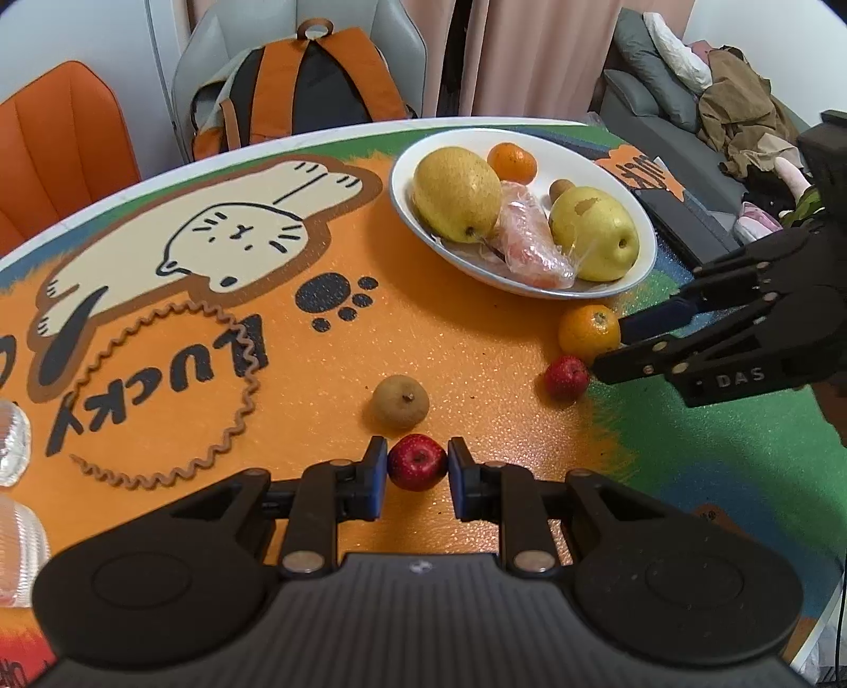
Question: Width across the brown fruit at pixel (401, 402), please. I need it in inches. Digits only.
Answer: 1.1

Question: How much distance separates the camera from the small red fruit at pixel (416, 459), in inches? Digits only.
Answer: 5.9

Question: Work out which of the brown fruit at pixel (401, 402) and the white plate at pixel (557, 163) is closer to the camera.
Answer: brown fruit

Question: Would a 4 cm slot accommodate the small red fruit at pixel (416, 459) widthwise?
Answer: yes

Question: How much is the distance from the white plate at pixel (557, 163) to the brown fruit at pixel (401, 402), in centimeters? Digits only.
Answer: 27.3

